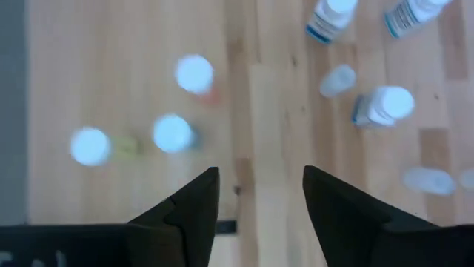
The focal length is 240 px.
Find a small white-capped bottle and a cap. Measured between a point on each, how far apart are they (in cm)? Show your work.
Small white-capped bottle: pixel (413, 12), depth ≈ 32.9 cm
Cap: pixel (91, 145), depth ≈ 16.9 cm
Gap in the image plane ≈ 39.0 cm
Depth gap = 32.9 - 16.9 = 16.0 cm
Total distance = √(gap in the image plane² + depth gap²) = √(39.0² + 16.0²) = 42.2 cm
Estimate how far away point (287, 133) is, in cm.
37.8
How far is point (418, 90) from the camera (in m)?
0.382
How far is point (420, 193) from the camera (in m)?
0.373
